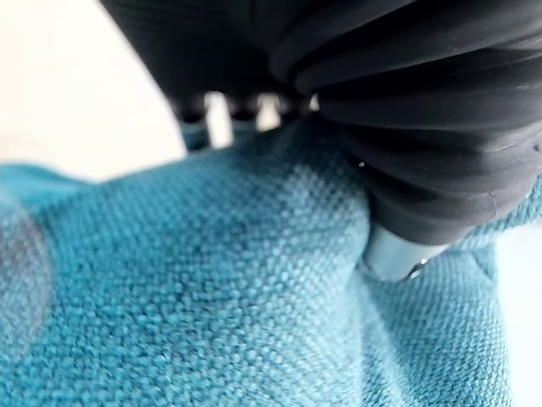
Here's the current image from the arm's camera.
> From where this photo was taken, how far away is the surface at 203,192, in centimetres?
9.1 centimetres
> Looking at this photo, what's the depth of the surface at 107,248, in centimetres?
9.0 centimetres
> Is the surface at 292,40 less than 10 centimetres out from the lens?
yes
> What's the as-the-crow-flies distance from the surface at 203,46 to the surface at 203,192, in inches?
1.7 inches
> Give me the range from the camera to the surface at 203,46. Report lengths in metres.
0.076 metres
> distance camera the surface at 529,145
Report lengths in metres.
0.057 metres
